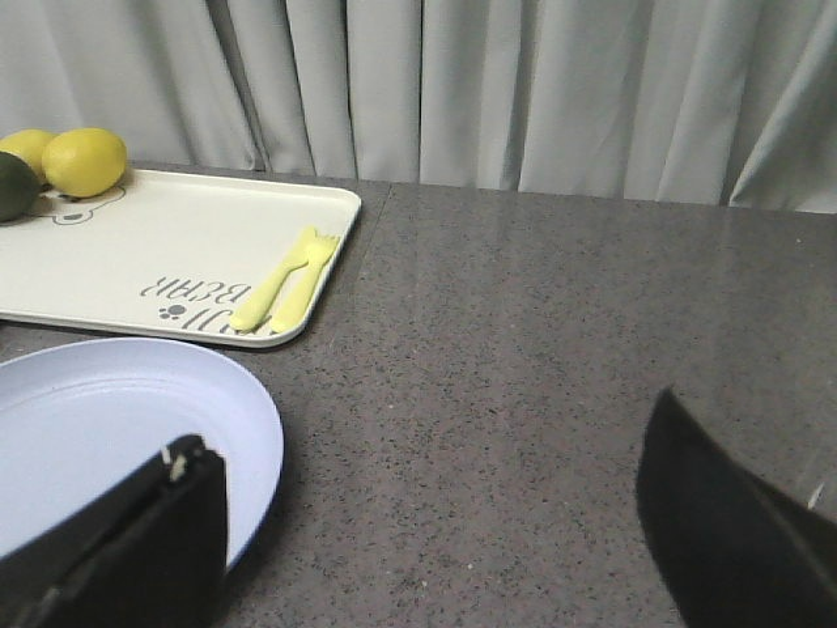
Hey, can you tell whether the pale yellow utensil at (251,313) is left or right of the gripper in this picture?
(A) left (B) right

(A)

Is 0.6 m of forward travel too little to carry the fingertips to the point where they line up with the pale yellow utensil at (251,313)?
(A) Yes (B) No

(B)

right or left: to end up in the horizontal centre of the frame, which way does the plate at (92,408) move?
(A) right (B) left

(A)

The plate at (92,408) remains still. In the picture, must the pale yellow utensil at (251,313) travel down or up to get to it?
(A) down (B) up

(A)

